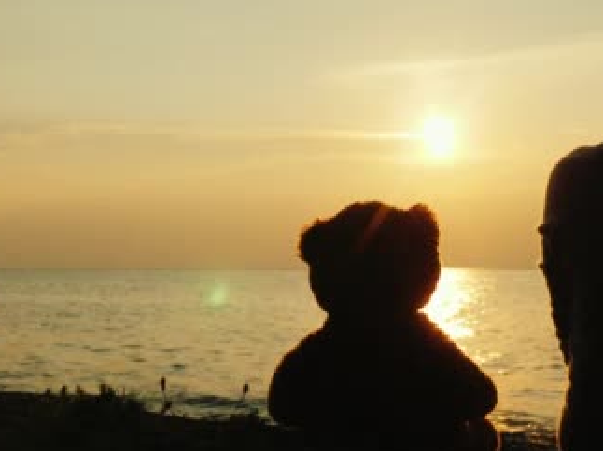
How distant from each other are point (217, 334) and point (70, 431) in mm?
34476

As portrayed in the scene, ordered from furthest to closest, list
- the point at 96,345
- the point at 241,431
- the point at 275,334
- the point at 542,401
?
the point at 275,334
the point at 96,345
the point at 542,401
the point at 241,431

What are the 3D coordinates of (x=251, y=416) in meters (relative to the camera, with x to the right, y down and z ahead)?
(-0.27, 1.02, 5.09)

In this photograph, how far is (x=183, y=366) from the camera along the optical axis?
23862 millimetres

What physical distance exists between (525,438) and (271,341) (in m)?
23.1

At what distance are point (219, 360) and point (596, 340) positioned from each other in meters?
23.0

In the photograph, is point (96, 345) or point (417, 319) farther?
point (96, 345)

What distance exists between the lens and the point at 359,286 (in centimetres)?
499

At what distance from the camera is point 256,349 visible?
30617 mm

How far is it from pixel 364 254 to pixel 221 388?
14569mm

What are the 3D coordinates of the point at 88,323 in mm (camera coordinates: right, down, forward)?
(-10379, 4788, 46821)

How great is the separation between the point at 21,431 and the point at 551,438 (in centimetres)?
987

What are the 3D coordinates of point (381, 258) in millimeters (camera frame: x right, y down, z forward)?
(422, 172, 4967)

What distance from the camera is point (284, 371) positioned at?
5.06 meters

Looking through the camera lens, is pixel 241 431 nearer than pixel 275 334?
Yes

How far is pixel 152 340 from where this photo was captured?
113ft

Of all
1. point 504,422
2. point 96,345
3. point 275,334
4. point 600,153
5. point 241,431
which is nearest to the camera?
point 600,153

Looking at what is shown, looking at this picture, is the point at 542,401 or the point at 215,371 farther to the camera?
the point at 215,371

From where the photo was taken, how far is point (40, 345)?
99.2 ft

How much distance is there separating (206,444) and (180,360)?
21264mm

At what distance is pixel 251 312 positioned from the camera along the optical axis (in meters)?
64.3

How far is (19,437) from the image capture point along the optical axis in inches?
142

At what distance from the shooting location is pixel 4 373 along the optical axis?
71.8 feet
